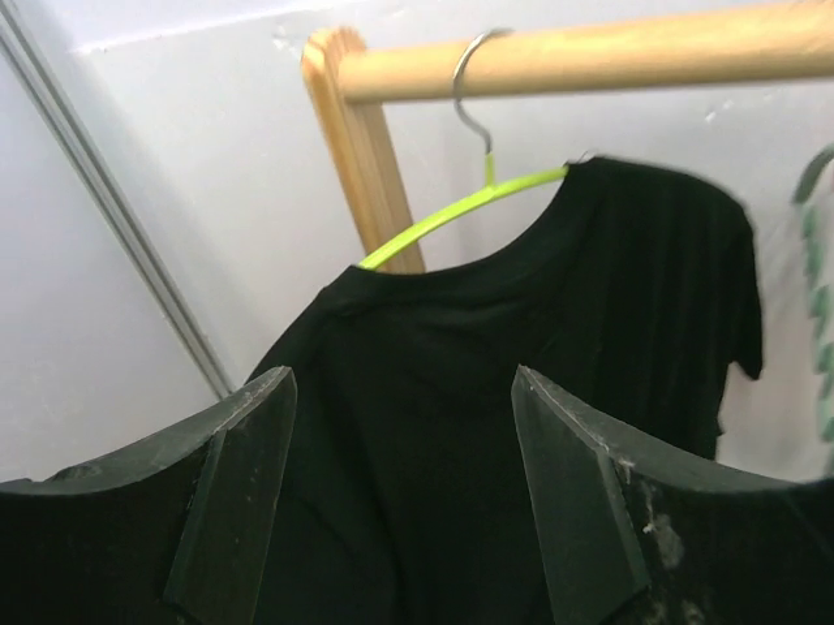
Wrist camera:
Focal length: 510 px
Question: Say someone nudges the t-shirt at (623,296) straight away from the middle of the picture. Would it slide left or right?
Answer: Right.

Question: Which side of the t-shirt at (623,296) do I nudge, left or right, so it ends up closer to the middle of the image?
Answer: Right.

